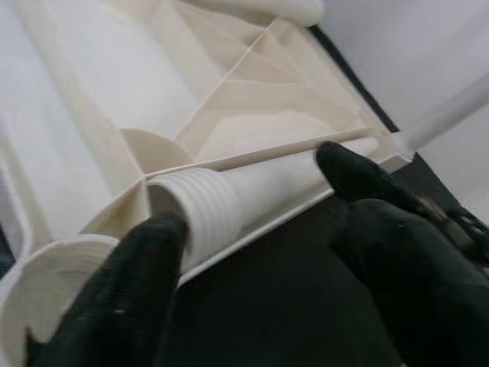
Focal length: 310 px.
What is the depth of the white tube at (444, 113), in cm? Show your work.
Physical size ≈ 3.2 cm
Opposite edges: (440, 106), (453, 126)
Size in the image = sqrt((453 - 440)^2 + (126 - 106)^2) = 24 px
Depth = focal length * physical size / size in the image = 310 * 3.2 / 24 = 41.3 cm
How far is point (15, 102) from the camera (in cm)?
16.1
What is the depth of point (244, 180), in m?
0.187
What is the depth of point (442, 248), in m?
0.065
